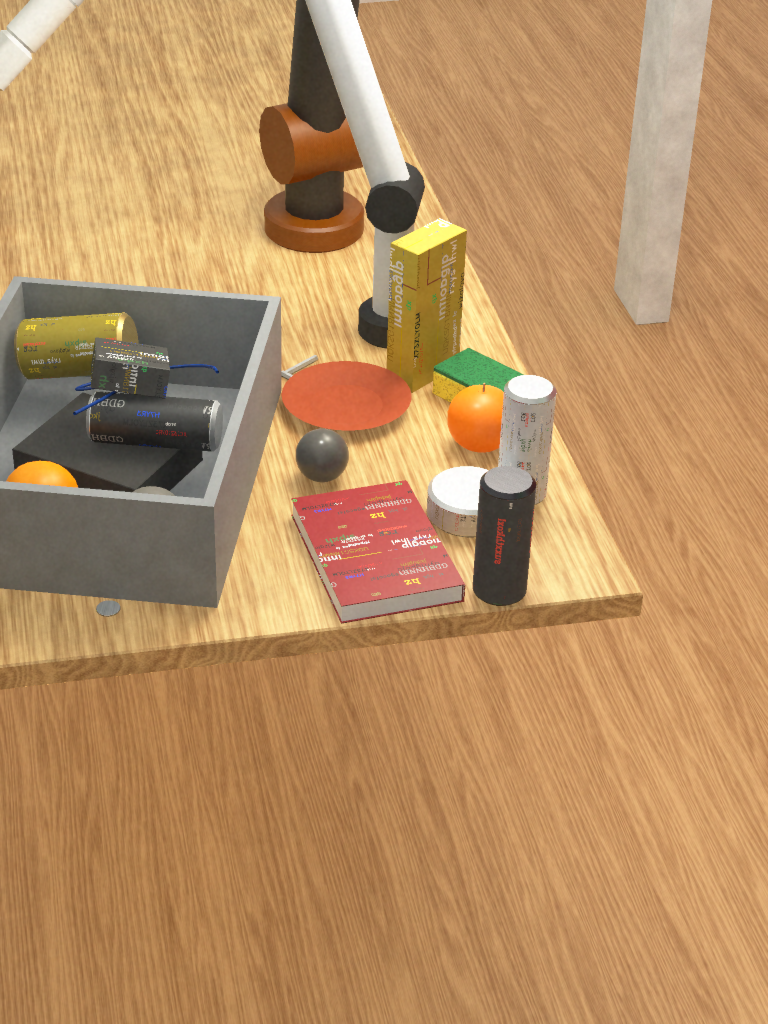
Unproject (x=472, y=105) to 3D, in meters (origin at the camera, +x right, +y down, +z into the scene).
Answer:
(0.210, -0.965, 4.324)

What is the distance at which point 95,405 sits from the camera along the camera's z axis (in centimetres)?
186.7

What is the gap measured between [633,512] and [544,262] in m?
0.866

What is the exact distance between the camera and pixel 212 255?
2332 millimetres

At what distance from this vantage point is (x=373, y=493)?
1.877 metres

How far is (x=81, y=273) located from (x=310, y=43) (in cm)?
40.5

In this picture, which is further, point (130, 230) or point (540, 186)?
point (540, 186)

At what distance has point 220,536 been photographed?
173.5cm

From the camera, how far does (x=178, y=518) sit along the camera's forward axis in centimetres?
169.5

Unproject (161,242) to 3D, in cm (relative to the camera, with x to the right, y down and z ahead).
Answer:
(-28.8, -34.9, 235.7)

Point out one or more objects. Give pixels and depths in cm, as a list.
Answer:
- ball (322, 455): 189.0 cm
- can (155, 421): 186.0 cm

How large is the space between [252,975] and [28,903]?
0.306m

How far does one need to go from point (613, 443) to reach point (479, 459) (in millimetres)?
1229

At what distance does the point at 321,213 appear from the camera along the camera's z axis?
234.0 cm

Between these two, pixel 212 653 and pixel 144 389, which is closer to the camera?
pixel 212 653

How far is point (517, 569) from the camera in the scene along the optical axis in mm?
1740

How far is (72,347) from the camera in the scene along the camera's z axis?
195.8 centimetres

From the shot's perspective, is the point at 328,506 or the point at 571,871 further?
the point at 571,871
